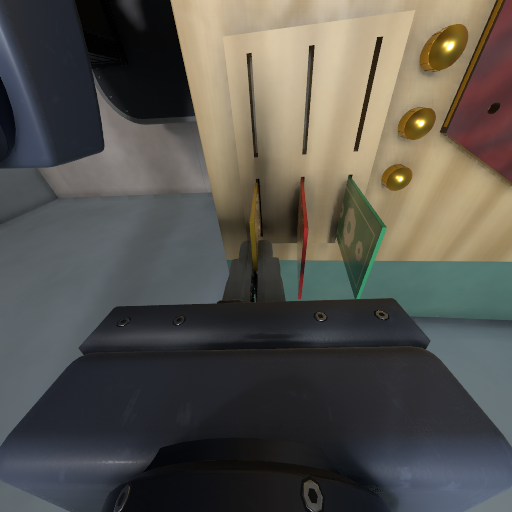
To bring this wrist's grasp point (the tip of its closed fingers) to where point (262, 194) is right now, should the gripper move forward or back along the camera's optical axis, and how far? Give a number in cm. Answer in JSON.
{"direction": "forward", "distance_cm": 7.0}

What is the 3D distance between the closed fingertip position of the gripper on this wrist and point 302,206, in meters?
0.053

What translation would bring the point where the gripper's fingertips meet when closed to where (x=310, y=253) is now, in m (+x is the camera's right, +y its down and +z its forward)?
(0.084, 0.000, 0.144)

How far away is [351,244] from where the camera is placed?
193 mm

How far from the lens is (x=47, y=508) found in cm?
24.3

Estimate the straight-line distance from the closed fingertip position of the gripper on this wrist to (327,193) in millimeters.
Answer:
122

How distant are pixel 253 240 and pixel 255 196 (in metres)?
0.063

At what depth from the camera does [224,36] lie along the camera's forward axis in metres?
0.157

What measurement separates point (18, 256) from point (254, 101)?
997 mm

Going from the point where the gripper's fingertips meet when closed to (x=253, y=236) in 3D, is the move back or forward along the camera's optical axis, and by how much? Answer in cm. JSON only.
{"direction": "back", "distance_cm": 4.6}

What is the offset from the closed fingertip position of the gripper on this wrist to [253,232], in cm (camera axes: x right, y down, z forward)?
(-0.2, -1.0, -4.7)

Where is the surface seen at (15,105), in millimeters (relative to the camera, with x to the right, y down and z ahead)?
(-198, -124, 163)

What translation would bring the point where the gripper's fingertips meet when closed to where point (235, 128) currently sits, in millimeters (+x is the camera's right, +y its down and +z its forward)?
(-21, -122, 31)

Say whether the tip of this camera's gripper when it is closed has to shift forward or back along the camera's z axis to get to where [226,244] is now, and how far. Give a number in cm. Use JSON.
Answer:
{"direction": "forward", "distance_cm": 14.9}

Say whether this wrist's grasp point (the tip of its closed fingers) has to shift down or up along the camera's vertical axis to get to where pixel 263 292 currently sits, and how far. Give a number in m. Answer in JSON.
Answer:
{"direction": "down", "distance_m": 0.023}

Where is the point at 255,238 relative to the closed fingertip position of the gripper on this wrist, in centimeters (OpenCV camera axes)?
(-0.1, -0.6, -4.5)

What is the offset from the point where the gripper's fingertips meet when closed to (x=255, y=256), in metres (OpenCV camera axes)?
(-0.001, 0.005, -0.039)

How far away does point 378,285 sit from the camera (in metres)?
0.351

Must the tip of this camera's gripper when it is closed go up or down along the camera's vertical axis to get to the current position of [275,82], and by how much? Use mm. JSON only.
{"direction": "up", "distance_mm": 146}

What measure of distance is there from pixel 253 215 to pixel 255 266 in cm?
3.2
